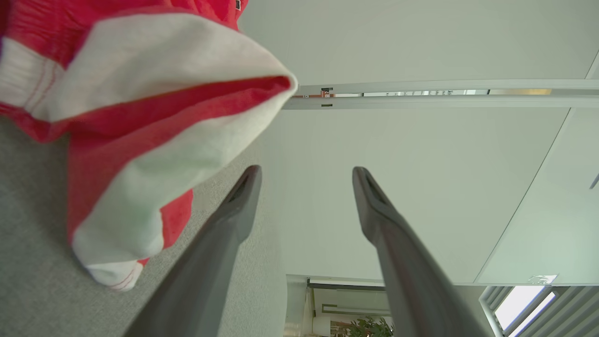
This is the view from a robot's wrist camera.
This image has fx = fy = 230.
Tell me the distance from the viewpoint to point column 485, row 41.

around 0.578 metres

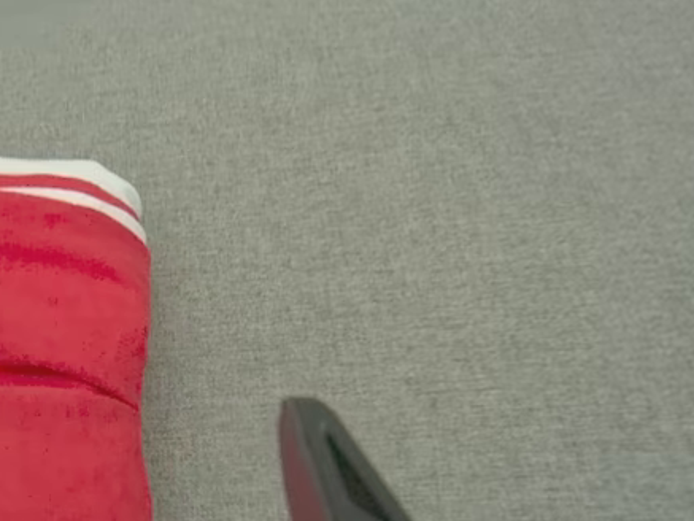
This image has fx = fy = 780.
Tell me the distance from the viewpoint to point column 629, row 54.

around 0.323 metres

